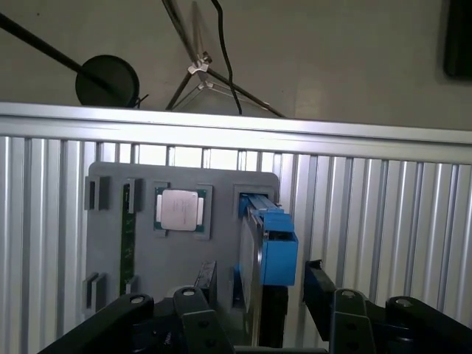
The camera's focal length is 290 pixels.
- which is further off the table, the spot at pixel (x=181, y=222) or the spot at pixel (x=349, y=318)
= spot at pixel (x=349, y=318)
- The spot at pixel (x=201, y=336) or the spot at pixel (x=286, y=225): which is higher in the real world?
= spot at pixel (x=201, y=336)
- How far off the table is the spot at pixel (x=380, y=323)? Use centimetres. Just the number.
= 22.0
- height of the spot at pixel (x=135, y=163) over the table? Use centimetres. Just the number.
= 0.0
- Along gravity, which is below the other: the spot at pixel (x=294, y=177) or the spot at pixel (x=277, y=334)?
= spot at pixel (x=294, y=177)
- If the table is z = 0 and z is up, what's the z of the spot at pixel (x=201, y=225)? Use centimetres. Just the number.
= 1.7
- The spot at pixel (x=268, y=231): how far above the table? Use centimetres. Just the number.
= 15.2
